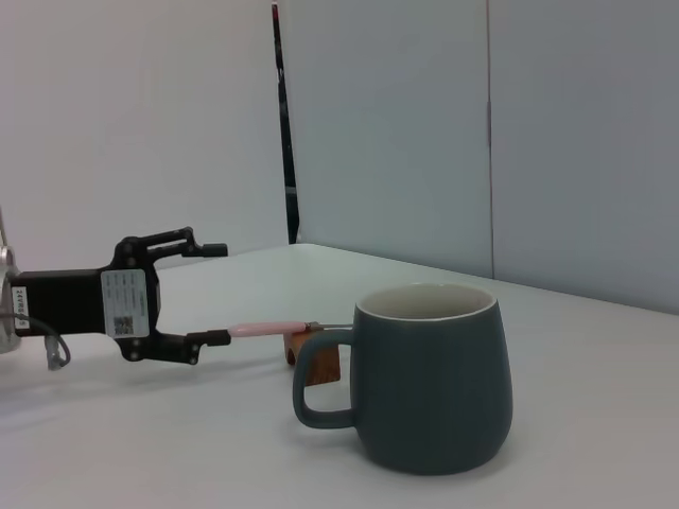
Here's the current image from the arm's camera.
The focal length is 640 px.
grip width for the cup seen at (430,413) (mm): 120
